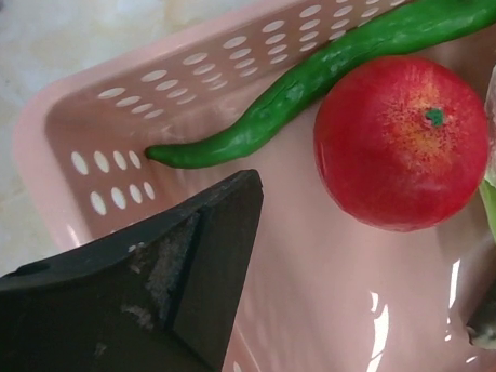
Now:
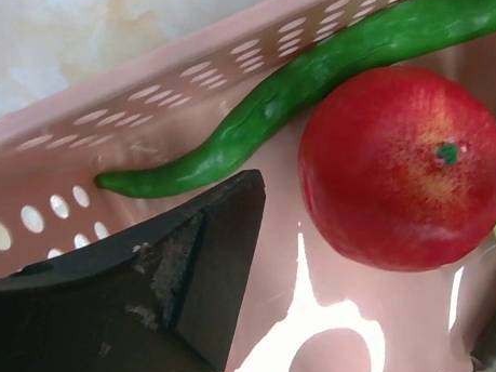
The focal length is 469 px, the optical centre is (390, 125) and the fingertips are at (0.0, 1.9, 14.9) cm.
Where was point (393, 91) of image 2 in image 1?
[390, 68]
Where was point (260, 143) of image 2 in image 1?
[282, 124]
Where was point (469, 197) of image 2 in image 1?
[453, 153]
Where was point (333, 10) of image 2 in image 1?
[343, 2]
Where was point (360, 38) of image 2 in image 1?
[367, 35]
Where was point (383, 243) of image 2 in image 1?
[380, 191]
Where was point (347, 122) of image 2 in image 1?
[352, 94]
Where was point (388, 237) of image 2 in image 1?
[385, 185]
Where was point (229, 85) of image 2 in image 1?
[259, 76]
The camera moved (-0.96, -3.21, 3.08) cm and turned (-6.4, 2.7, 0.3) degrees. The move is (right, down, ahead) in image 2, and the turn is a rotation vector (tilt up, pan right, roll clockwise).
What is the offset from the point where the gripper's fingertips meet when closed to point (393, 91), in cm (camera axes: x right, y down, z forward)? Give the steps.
In image 1: (390, 68)
Lens distortion: small
Corrected for the turn = (390, 68) rotated by (6.4, -2.7, -0.3) degrees = (367, 14)
Disparity in y = 14 − 91 = -77 px
Pixels from centre = 14 − 125 = -111 px
Depth = (focal length × move down − pixels from centre × move ahead) ÷ disparity = (469 × (-3.21) − (-111) × 3.08) ÷ (-77) = (-1505.49 − (-341.88)) ÷ (-77) = -1163.61 ÷ (-77) = 15.1 cm
Right of the camera = (x − centre x) × depth ÷ focal length = (393 − 390) × 15.1 ÷ 469 = 0.1 cm
Down from the camera = (y − centre y) × depth ÷ focal length = (91 − 125) × 15.1 ÷ 469 = -1.1 cm
Offset = (right, down, depth) − fingertips = (0.1, -1.1, 15.1) − (0.0, 1.9, 14.9) = (0.1, -3.0, 0.2) cm
Between the fingers? no
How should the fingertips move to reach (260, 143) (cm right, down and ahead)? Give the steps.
In image 1: (282, 124)
Lens distortion: small
Corrected for the turn = (282, 124) rotated by (6.4, -2.7, -0.3) degrees = (258, 72)
Disparity in y = 72 − 143 = -71 px
Pixels from centre = 72 − 125 = -53 px
Depth = (focal length × move down − pixels from centre × move ahead) ÷ disparity = (469 × (-3.21) − (-53) × 3.08) ÷ (-71) = (-1505.49 − (-163.24)) ÷ (-71) = -1342.25 ÷ (-71) = 18.9 cm
Right of the camera = (x − centre x) × depth ÷ focal length = (260 − 390) × 18.9 ÷ 469 = -5.2 cm
Down from the camera = (y − centre y) × depth ÷ focal length = (143 − 125) × 18.9 ÷ 469 = 0.7 cm
Offset = (right, down, depth) − fingertips = (-5.2, 0.7, 18.9) − (0.0, 1.9, 14.9) = (-5.2, -1.2, 4.0) cm
Between the fingers? no
